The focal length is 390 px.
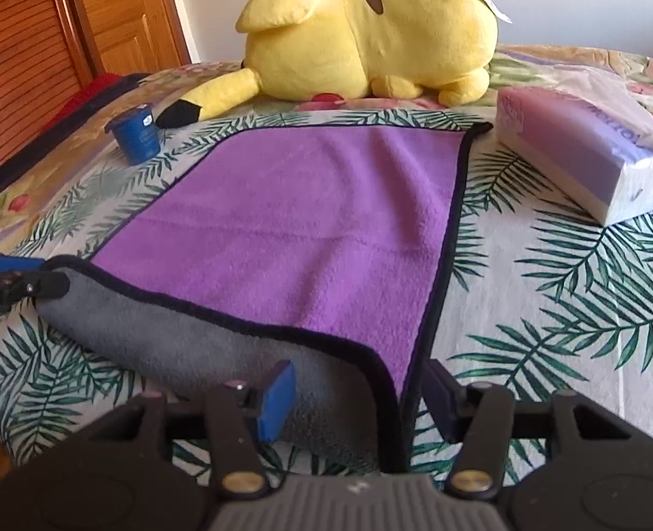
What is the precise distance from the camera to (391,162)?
313mm

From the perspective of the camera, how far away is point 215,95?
1.705ft

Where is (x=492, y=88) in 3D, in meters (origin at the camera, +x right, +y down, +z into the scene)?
(0.237, -0.262, 0.487)

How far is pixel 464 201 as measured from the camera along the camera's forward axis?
10.70 inches

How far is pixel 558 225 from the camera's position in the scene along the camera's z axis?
235 mm

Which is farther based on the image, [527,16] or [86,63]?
[527,16]

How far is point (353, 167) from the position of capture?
1.052 ft

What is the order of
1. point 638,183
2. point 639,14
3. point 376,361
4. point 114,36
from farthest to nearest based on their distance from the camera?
point 114,36 > point 639,14 > point 638,183 > point 376,361

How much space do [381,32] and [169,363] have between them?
0.481 m

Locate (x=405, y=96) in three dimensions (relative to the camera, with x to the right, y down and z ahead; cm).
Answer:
(10.6, -23.8, 50.0)

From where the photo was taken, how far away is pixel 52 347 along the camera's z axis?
0.238 m

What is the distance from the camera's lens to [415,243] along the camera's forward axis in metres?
0.236

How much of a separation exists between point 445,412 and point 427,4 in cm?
50.4

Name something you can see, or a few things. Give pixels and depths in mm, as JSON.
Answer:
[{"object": "palm-leaf bedspread", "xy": [594, 300], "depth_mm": 185}, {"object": "tissue pack", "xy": [584, 154], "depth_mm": 223}]

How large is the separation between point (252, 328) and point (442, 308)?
10.4 cm

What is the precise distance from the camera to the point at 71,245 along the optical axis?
1.127 feet

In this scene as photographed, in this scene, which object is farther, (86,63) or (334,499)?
(86,63)

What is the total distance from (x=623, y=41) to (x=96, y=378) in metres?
1.709
